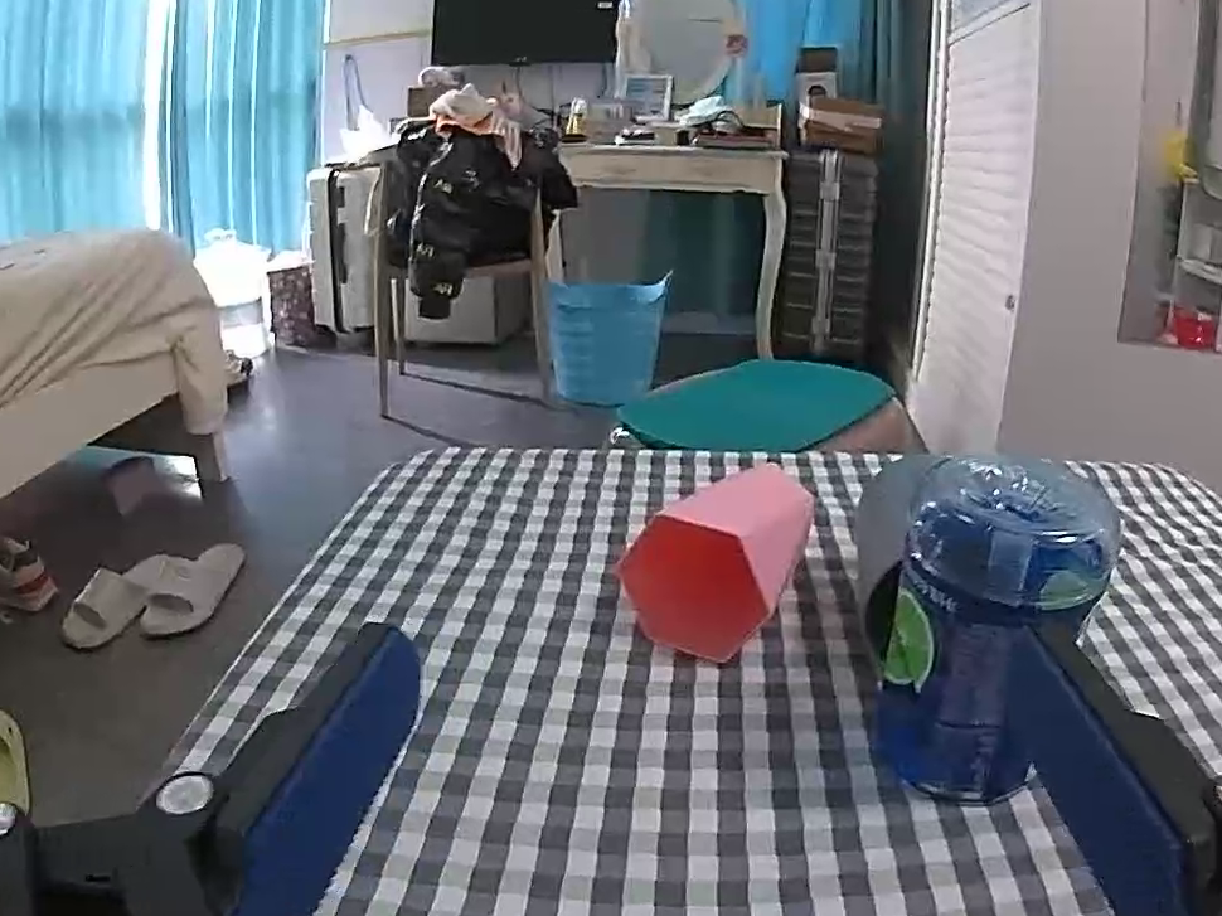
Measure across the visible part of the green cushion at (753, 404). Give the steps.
True size ≈ 24.6 cm
Edges: (632, 402), (876, 408)
Size in the image = sqrt((876 - 632)^2 + (408 - 402)^2) = 244 px
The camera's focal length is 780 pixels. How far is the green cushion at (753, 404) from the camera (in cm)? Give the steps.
Depth = focal length * true size / size in the image = 780 * 24.6 / 244 = 78.6 cm
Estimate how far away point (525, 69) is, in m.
2.649
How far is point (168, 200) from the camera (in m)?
2.921
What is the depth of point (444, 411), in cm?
205.5
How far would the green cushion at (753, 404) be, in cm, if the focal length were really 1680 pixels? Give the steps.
Depth = focal length * true size / size in the image = 1680 * 24.6 / 244 = 169.4 cm
